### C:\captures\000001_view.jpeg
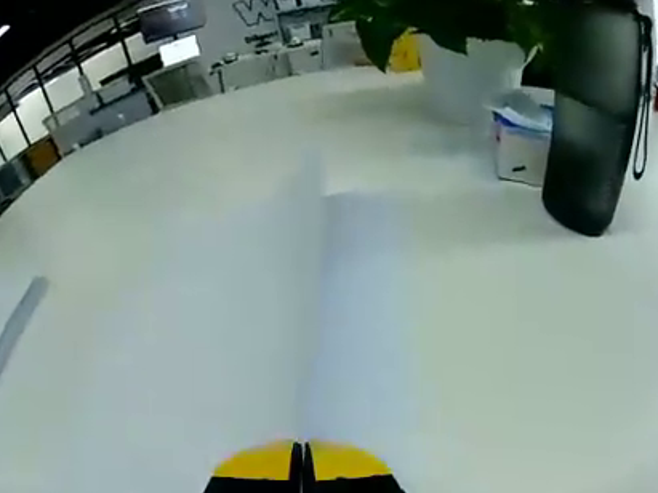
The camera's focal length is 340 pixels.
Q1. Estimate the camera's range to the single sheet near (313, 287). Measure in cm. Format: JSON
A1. {"answer_cm": 21.3}

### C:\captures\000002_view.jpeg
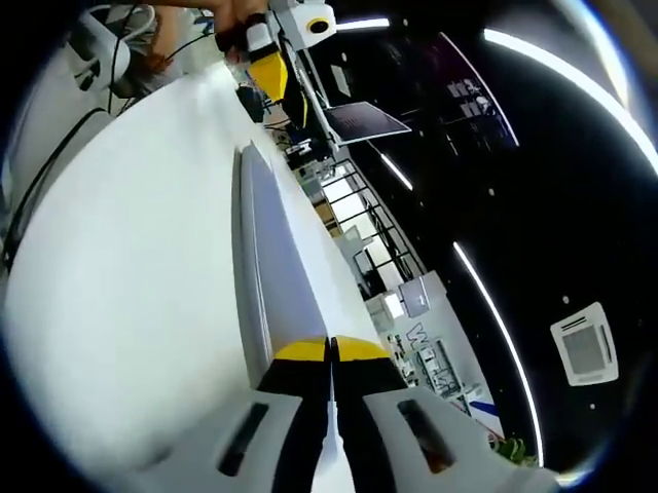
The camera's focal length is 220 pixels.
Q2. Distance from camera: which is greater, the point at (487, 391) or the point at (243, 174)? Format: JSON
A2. {"answer": "point at (487, 391)"}

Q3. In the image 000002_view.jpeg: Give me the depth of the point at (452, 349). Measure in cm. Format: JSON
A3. {"answer_cm": 414.6}

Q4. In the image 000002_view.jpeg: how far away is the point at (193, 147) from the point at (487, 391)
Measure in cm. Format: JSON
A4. {"answer_cm": 596.8}

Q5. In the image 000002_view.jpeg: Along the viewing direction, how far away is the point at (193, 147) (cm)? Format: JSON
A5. {"answer_cm": 12.4}

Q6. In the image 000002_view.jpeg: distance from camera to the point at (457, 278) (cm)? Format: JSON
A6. {"answer_cm": 422.1}

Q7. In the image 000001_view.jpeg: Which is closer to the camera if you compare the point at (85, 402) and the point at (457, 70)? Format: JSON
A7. {"answer": "point at (85, 402)"}

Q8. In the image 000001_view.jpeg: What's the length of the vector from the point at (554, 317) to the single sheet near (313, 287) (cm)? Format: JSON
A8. {"answer_cm": 15.3}

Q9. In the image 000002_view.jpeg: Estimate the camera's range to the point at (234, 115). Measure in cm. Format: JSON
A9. {"answer_cm": 27.1}

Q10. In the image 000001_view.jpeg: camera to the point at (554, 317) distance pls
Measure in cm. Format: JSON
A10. {"answer_cm": 16.4}

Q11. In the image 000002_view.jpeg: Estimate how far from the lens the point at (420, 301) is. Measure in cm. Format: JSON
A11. {"answer_cm": 294.0}

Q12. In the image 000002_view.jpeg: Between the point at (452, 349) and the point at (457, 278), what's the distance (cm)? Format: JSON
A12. {"answer_cm": 173.8}

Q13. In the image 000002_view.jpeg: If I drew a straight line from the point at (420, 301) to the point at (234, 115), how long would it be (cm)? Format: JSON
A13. {"answer_cm": 323.2}

